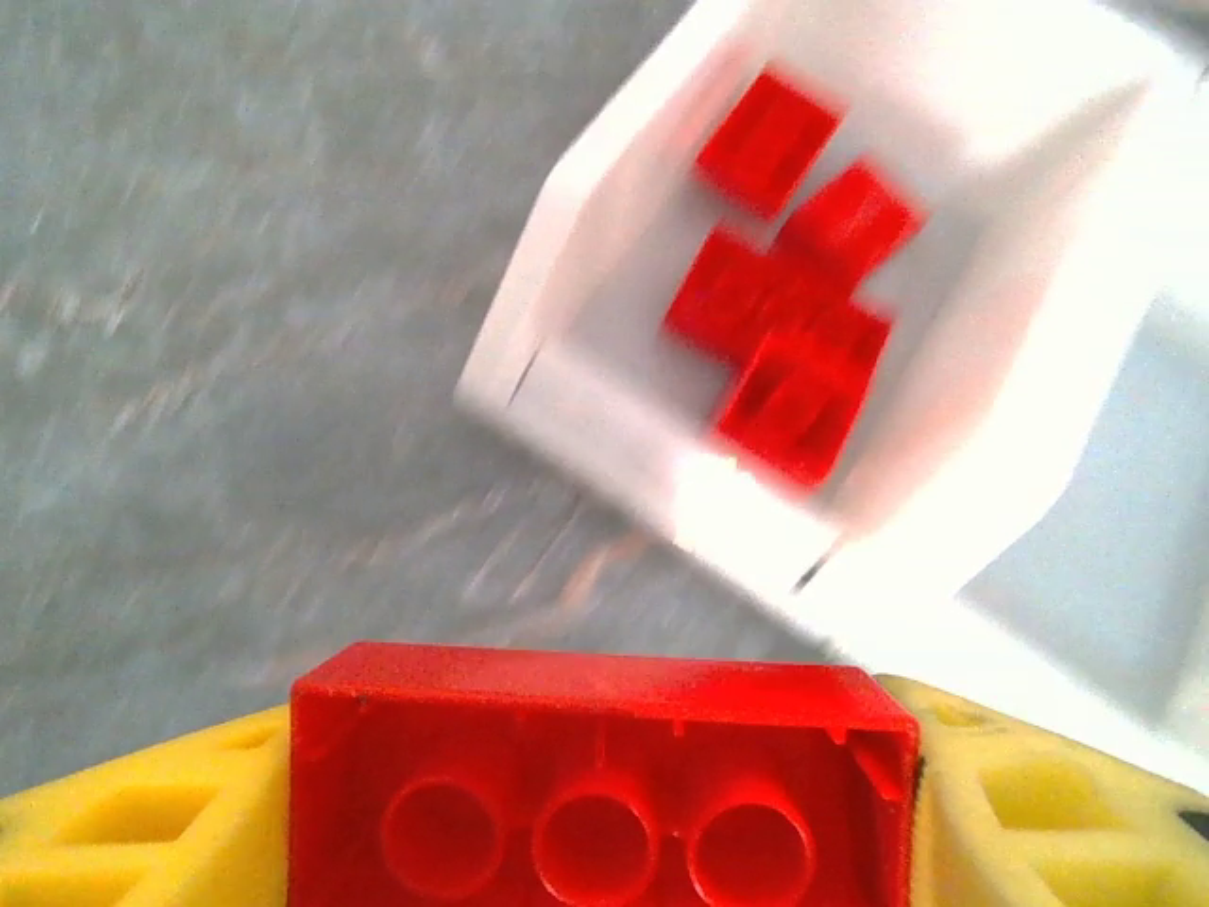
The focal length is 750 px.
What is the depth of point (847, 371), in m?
0.203
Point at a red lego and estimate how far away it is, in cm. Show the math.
Location: (467, 775)
Endpoints: (291, 774), (913, 774)
Size in pixels = 913 - 291 = 622 px
True size ≈ 6.0 cm
Depth = focal length × true size / size in pixels = 750 × 6.0 / 622 = 7.2 cm
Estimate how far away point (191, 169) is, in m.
0.240
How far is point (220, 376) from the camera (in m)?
0.223
